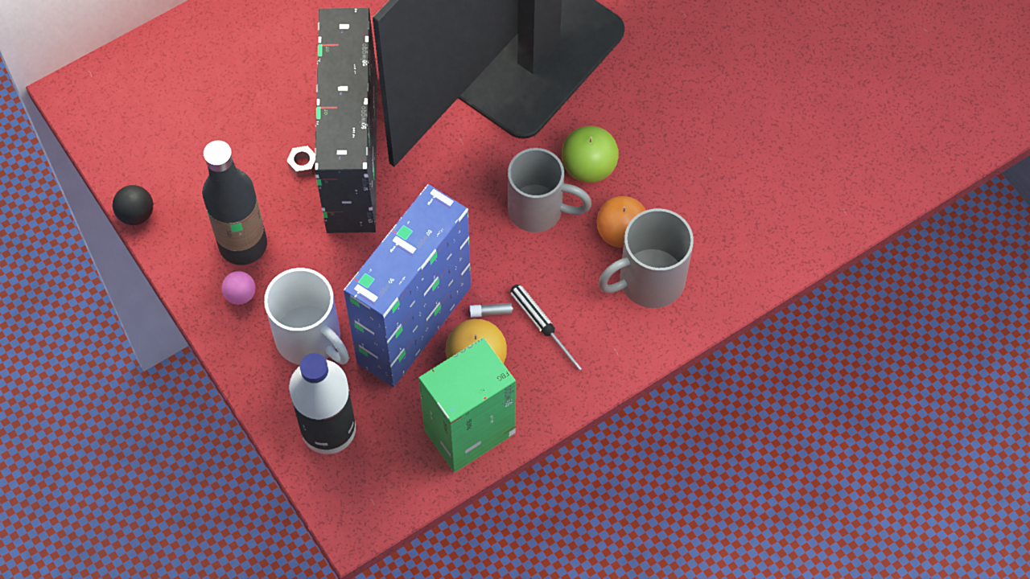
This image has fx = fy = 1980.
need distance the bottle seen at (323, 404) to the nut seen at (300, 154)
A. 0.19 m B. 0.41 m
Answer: B
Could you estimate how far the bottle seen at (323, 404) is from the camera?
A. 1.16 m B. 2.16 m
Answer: B
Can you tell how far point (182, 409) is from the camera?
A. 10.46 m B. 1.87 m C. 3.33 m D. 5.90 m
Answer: C
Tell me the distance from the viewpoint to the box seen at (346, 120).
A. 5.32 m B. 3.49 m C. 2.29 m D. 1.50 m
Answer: C
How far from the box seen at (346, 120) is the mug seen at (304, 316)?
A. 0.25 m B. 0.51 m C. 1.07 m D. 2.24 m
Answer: A
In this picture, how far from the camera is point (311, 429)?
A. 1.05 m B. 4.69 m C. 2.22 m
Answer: C
